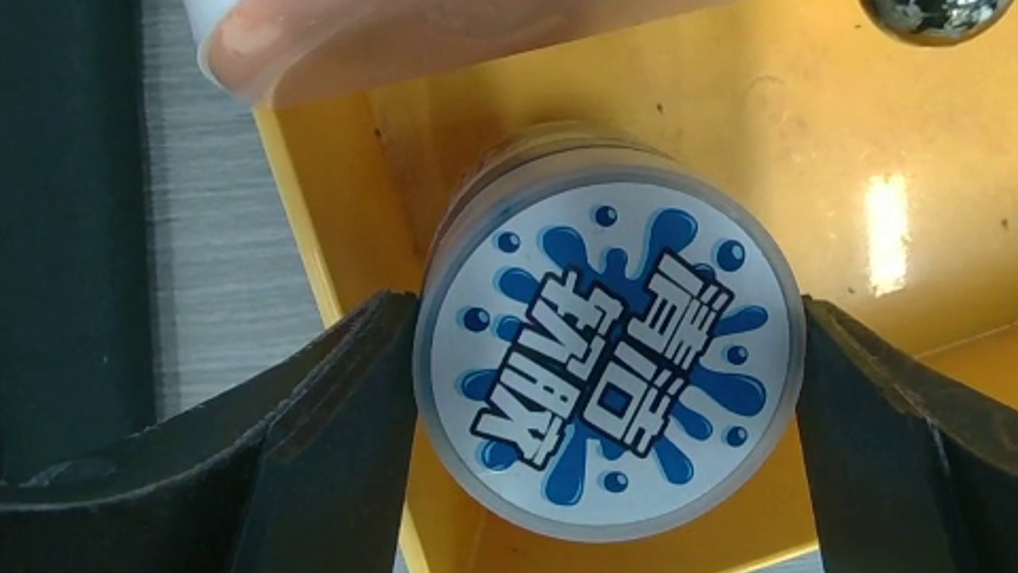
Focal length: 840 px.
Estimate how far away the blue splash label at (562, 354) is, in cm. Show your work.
True size ≈ 5.6 cm
Edges: (431, 354), (790, 354)
Size in pixels = 790 - 431 = 359 px
Distance from the camera = focal length × true size / size in pixels = 840 × 5.6 / 359 = 13.1 cm
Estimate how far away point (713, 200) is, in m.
0.128
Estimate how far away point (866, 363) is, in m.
0.108
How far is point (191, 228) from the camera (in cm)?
31.0
